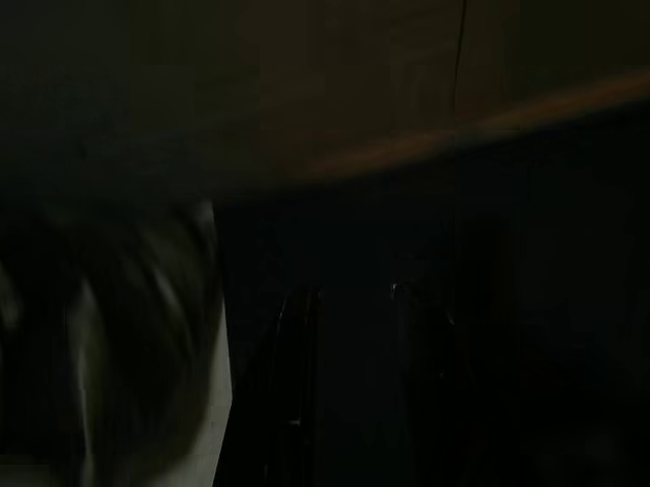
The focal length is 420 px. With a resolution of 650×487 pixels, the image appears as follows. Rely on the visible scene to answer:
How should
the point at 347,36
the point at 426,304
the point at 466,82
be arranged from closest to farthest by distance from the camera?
the point at 426,304
the point at 347,36
the point at 466,82

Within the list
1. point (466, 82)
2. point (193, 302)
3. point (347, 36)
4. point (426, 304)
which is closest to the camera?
point (426, 304)

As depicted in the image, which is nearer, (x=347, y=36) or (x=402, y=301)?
(x=402, y=301)

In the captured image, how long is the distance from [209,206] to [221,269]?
11.4 centimetres

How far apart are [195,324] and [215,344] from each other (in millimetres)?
63

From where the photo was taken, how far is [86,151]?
0.450m

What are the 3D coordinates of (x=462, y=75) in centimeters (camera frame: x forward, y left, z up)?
(46.3, -15.0, 19.0)

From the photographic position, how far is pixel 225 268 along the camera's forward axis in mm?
744

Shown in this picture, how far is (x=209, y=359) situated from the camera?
63.4cm

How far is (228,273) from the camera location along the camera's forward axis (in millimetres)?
736

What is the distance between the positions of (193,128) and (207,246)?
0.974 ft

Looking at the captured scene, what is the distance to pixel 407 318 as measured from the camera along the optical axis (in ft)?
0.299

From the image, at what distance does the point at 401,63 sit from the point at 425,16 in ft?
0.200

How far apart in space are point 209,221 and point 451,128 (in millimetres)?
440

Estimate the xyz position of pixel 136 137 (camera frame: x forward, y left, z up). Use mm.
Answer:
(443, 211, 115)

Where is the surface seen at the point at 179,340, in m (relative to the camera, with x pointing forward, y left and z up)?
(0.570, 0.211, -0.137)

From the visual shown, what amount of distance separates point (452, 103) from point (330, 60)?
0.675 feet

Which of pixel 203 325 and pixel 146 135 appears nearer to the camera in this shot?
pixel 146 135

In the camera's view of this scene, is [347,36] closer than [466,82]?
Yes

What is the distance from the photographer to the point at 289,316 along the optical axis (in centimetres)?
8.5

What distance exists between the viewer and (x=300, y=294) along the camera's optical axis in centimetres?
9.5

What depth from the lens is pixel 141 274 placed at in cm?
57.5

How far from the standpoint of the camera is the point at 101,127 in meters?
0.414
